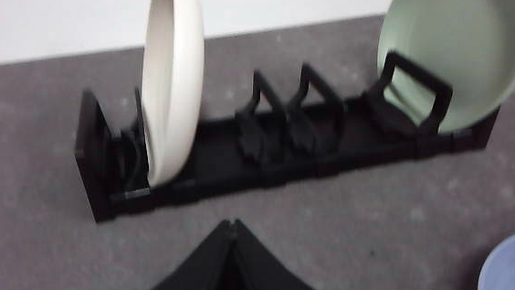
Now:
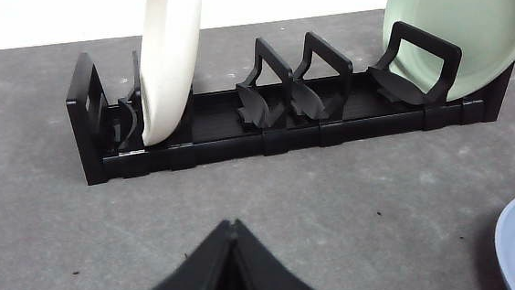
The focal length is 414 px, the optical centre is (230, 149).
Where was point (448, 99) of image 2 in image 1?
[440, 131]
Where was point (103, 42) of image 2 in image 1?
[102, 55]
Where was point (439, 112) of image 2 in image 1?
[431, 143]
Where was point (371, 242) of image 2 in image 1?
[364, 286]
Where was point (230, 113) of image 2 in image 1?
[230, 141]
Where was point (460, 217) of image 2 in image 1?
[447, 257]
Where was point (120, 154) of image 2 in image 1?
[125, 192]
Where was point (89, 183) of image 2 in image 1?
[97, 220]
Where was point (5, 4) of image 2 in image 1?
[3, 19]
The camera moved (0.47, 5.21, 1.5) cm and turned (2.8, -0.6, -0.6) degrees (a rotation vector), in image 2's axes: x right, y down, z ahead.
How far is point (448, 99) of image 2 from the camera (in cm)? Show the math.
Same point in image 1: (440, 131)
Lens distortion: small
Corrected for the turn = (440, 131) rotated by (-2.8, 0.6, 0.6) degrees = (445, 153)
Disparity in y = 153 - 99 = 54 px
Pixels from centre = 153 - 149 = 4 px
Depth = (focal length * move down - pixels from centre * move ahead) / disparity = (414 * 5.21 - 4 * 1.5) / 54 = (2156.94 - 6) / 54 = 2150.94 / 54 = 39.8 cm
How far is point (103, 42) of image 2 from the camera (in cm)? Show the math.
Same point in image 1: (102, 55)
Lens distortion: small
Corrected for the turn = (102, 55) rotated by (-2.8, 0.6, 0.6) degrees = (109, 75)
Disparity in y = 75 - 42 = 33 px
Pixels from centre = 75 - 149 = -74 px
Depth = (focal length * move down - pixels from centre * move ahead) / disparity = (414 * 5.21 - (-74) * 1.5) / 33 = (2156.94 - (-111)) / 33 = 2267.94 / 33 = 68.7 cm
